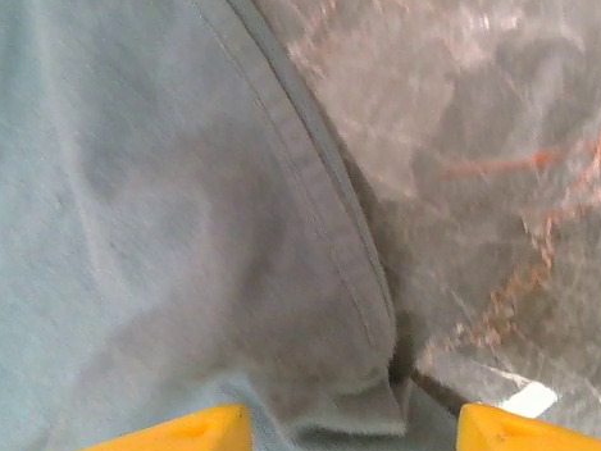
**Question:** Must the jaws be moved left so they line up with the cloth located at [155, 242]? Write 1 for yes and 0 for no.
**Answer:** 1

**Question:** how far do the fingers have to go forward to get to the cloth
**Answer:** approx. 4.3 centimetres

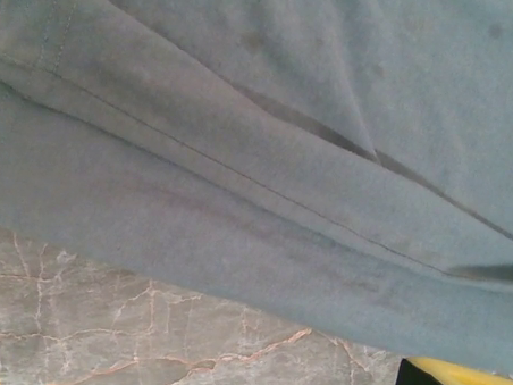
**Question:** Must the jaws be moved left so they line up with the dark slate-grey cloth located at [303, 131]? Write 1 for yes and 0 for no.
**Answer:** 0

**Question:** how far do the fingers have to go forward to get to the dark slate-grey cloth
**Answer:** approx. 14.1 centimetres

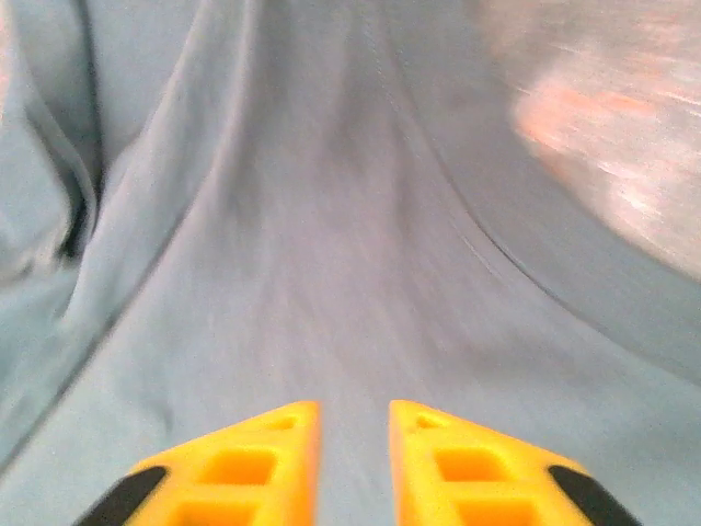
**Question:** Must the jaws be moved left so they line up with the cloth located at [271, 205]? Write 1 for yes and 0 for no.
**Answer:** 1

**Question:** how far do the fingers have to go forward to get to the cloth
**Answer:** approx. 8.9 centimetres

